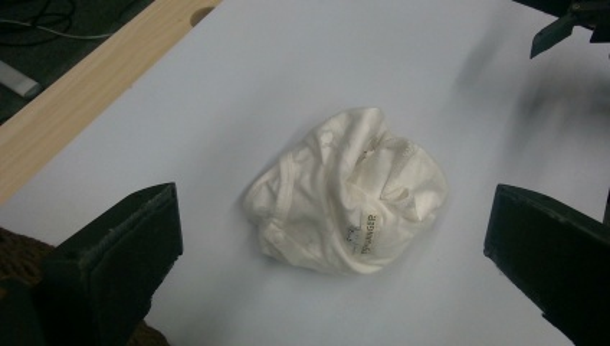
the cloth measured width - 5.3 inches
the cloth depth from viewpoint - 8.3 inches
